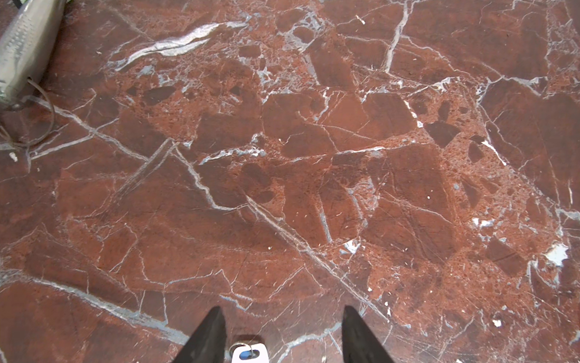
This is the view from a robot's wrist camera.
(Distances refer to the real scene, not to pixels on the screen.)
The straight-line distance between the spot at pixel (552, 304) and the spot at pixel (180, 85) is 35.0 centimetres.
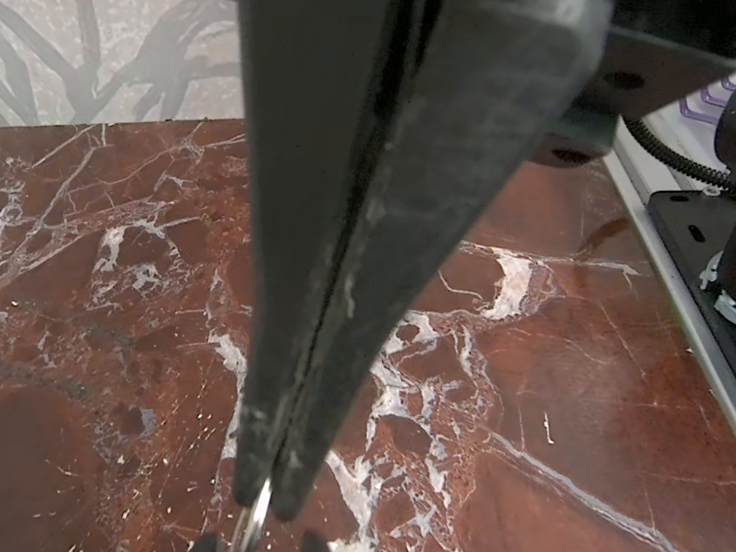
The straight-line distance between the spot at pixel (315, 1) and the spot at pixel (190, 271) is 35.9 centimetres.
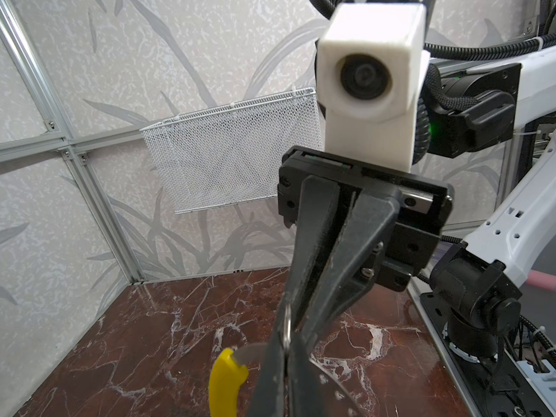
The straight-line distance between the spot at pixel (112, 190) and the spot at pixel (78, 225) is 11.1 centimetres.
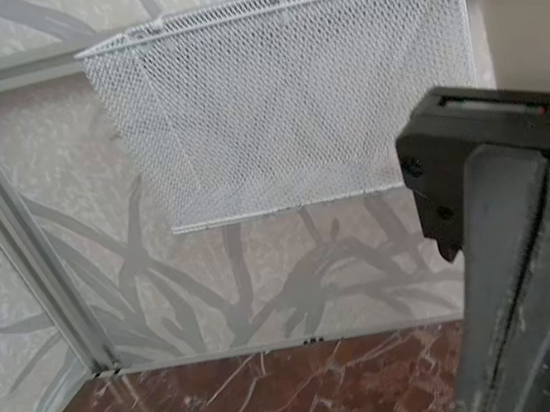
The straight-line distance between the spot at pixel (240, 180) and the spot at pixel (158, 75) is 12.8 centimetres.
